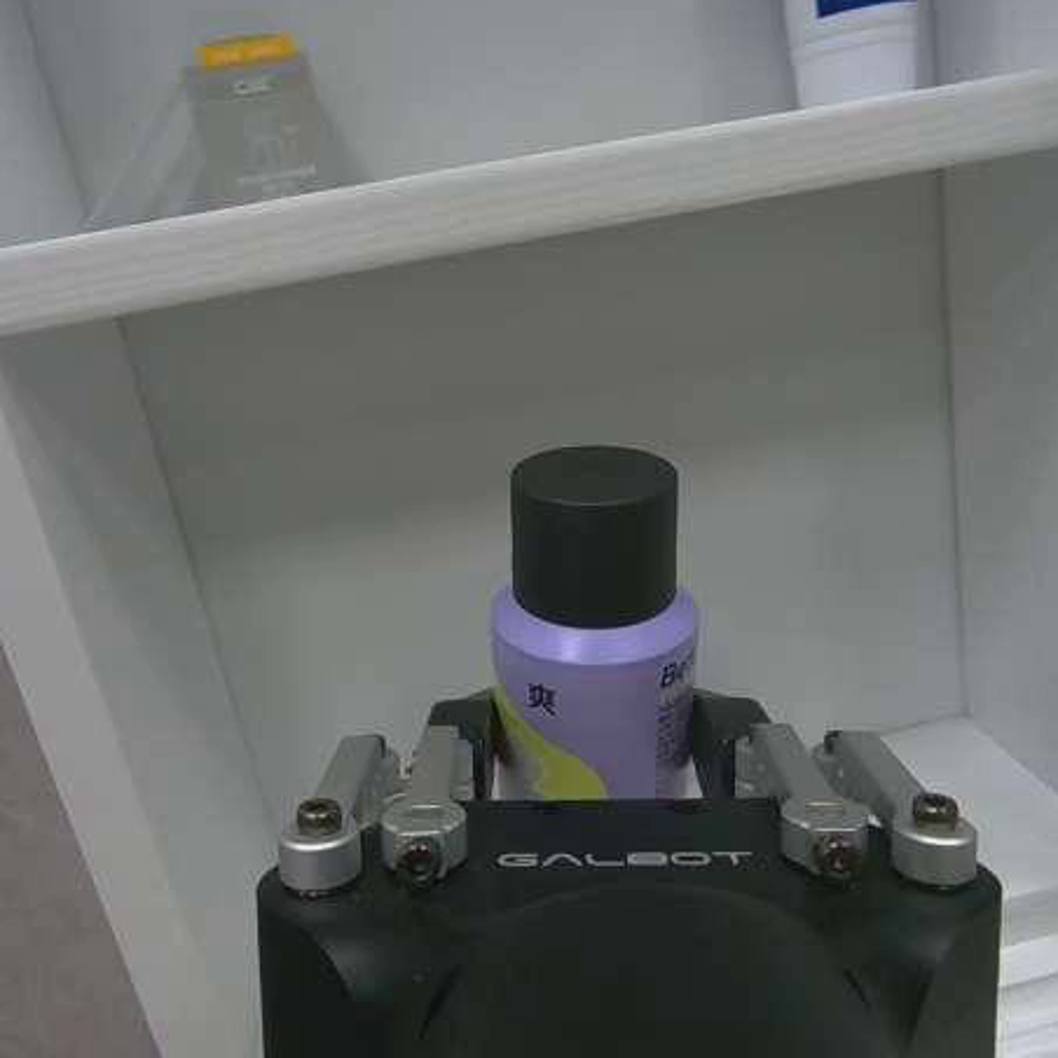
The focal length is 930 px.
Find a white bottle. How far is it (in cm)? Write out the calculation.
Position in the image: (853, 3)
Opposite edges: (787, 21), (921, 16)
Apparent size = √((921 - 787)² + (21 - 16)²) = 134 px
Actual size ≈ 3.3 cm
Depth = focal length · actual size / apparent size = 930 · 3.3 / 134 = 22.9 cm
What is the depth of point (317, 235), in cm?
19.1
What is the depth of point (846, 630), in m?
0.338
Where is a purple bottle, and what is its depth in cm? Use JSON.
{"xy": [593, 623], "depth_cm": 18.6}
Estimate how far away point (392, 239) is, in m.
0.194
